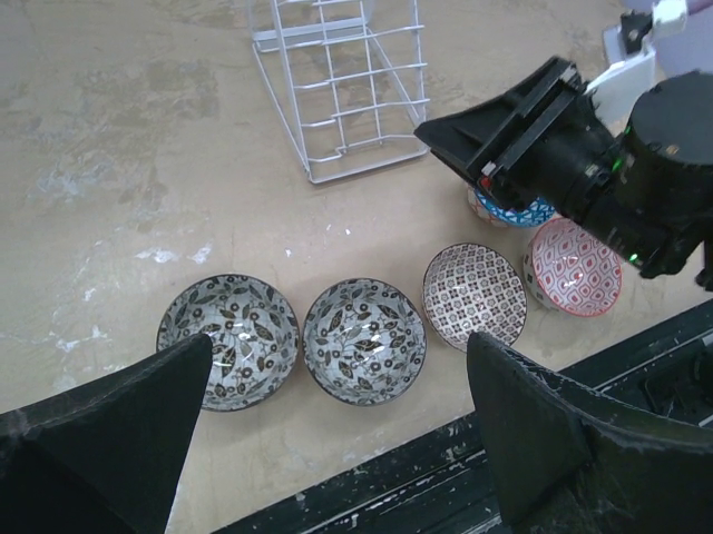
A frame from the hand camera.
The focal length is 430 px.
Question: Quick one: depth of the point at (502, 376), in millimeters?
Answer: It's about 109 millimeters away.

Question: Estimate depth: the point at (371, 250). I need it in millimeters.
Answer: Close to 486 millimeters.

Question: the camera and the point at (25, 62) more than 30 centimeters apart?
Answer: Yes.

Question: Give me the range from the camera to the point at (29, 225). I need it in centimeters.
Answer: Close to 40.7 centimeters.

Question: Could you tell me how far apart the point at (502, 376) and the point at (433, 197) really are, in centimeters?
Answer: About 43.6 centimeters.

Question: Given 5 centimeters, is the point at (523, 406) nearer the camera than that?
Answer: No.

